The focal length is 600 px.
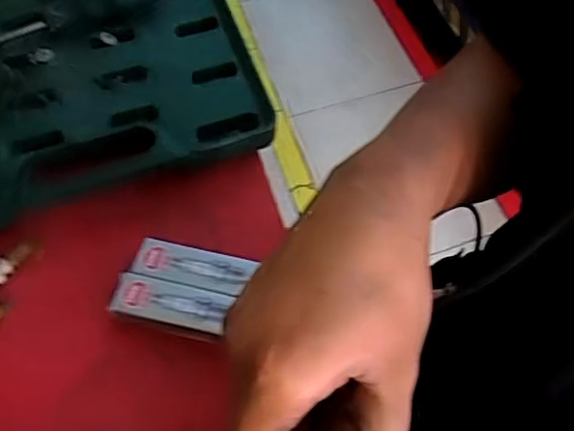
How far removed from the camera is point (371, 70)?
2206 mm

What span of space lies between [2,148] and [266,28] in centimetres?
176.1

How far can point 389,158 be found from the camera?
28.0cm

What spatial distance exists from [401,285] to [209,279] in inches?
6.27

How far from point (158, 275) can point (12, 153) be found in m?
0.148

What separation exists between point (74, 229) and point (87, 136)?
67 millimetres

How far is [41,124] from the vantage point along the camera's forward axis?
45.1cm

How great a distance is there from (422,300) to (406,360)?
2.6 centimetres

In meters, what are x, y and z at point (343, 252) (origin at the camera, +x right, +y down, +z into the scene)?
(0.024, 0.015, 0.252)

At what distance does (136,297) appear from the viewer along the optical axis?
14.95 inches

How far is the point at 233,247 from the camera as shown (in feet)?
1.421

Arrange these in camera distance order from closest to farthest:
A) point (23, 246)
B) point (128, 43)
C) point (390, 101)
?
point (23, 246)
point (128, 43)
point (390, 101)

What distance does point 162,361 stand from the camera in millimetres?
385

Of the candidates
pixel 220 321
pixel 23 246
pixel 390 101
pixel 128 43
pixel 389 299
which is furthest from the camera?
pixel 390 101

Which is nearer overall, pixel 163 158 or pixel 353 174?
pixel 353 174

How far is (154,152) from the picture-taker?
42.4 cm

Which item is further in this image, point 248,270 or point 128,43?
point 128,43

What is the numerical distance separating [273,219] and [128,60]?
0.581ft

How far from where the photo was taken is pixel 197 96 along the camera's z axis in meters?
0.463

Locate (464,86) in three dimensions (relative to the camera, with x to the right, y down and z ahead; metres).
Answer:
(0.113, -0.082, 0.370)

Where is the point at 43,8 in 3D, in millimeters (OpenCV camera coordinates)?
(-203, -174, 499)

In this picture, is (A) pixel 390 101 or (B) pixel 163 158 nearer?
(B) pixel 163 158

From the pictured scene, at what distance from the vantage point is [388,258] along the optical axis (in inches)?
10.01
